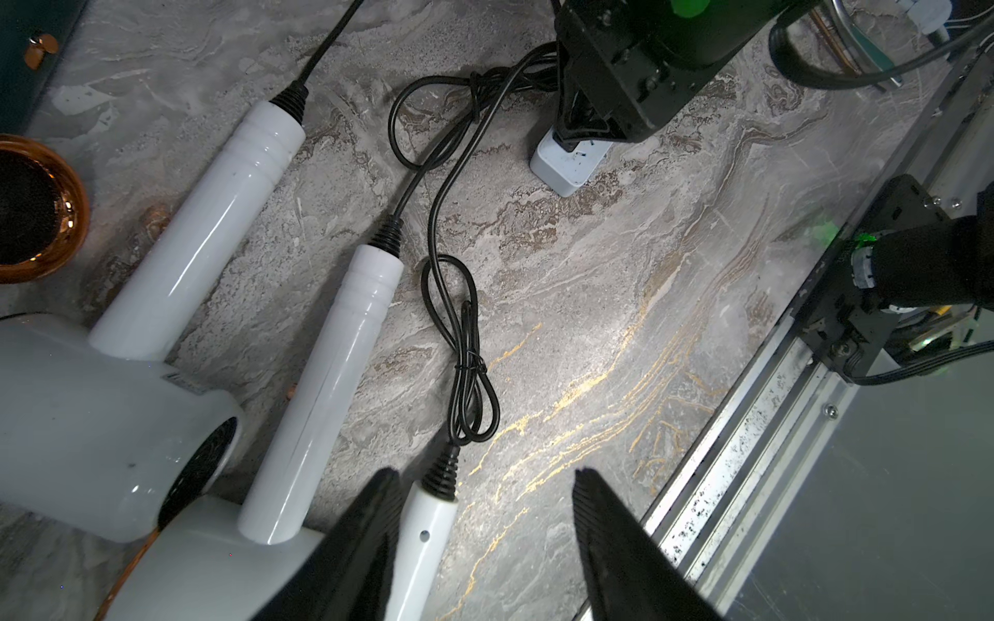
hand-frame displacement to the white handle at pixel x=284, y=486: 4.5 inches left, 3.5 inches down, 2.6 inches forward
